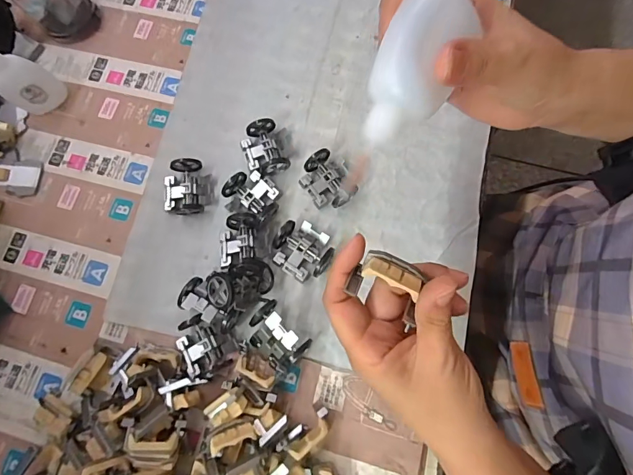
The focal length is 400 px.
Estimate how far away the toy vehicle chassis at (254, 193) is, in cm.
35.7
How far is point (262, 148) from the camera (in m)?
0.36
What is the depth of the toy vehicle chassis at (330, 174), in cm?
35.7
